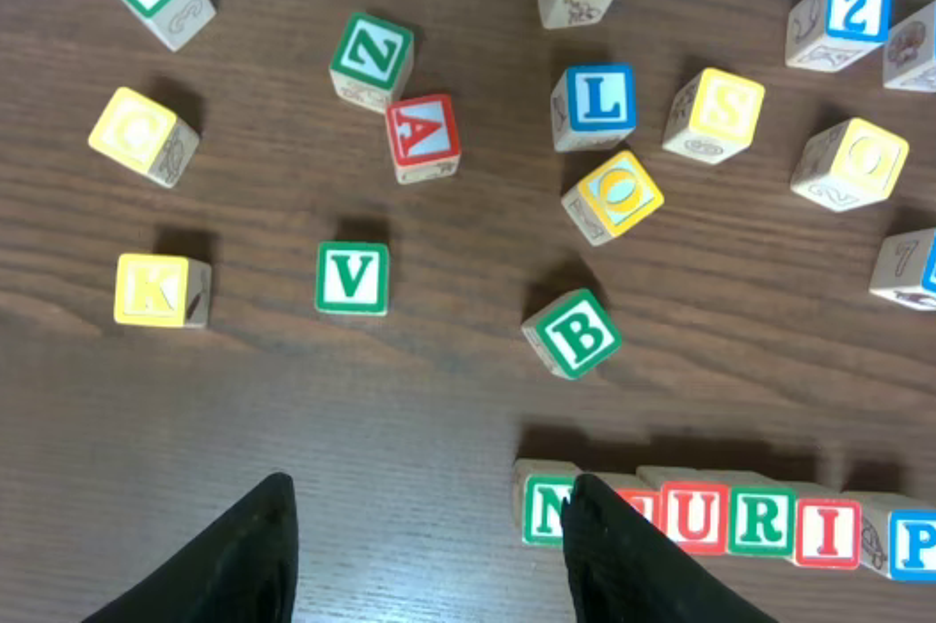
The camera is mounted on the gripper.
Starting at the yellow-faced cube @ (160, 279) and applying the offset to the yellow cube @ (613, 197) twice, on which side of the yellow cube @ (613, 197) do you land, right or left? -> right
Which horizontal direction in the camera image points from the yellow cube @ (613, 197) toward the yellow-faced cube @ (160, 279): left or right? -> left
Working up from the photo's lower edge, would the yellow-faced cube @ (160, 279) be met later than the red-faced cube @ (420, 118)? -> no
